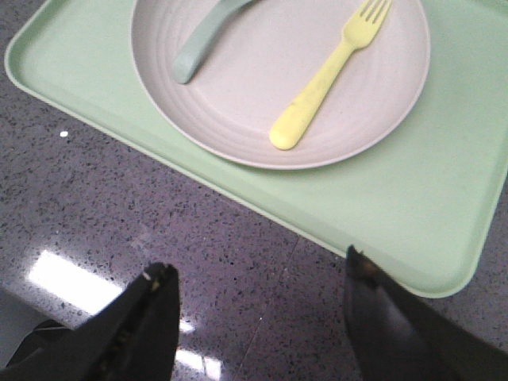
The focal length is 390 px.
### If a grasp were aimed at the exact centre of this view, on which side of the fork at (360,29) would the gripper close, right or left?
left

### If the fork at (360,29) were pushed sideways until it fit snugly against the pale blue-green spoon at (193,51), which way would it travel in the photo, right or left?
left

